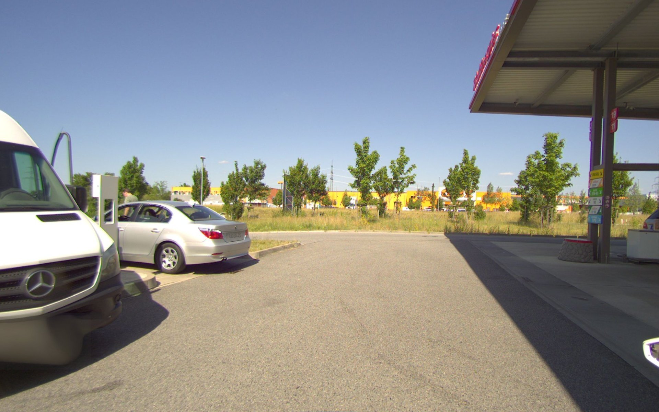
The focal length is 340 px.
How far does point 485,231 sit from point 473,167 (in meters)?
6.89

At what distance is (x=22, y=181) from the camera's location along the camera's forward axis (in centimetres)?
447

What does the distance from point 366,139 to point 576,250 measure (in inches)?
705

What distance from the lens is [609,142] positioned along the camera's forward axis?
9.48 meters

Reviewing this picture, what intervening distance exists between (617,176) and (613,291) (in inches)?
1066

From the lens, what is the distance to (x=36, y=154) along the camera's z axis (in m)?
3.99

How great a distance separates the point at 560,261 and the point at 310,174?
27.8 m

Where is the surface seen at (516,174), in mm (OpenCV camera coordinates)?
(16526, -2903, 30375)

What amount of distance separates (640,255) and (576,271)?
2880mm

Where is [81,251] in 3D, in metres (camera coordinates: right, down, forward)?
(-2.31, 0.38, 3.11)

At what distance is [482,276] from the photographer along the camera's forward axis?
7241mm

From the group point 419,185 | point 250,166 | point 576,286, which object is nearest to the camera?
point 576,286

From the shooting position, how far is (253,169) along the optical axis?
33.1 meters

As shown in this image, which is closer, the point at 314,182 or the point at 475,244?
the point at 475,244

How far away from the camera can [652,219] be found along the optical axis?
958cm

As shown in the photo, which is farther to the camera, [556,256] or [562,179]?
[562,179]

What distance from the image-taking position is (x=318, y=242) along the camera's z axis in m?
13.5

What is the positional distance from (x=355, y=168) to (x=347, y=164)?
1188 millimetres

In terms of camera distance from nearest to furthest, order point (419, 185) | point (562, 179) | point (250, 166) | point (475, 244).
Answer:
1. point (475, 244)
2. point (562, 179)
3. point (250, 166)
4. point (419, 185)

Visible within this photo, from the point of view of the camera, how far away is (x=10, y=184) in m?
4.26

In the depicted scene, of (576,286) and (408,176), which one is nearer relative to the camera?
(576,286)

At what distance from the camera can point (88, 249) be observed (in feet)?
10.5

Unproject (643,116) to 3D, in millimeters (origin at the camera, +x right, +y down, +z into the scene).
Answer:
(12997, -3698, 14089)
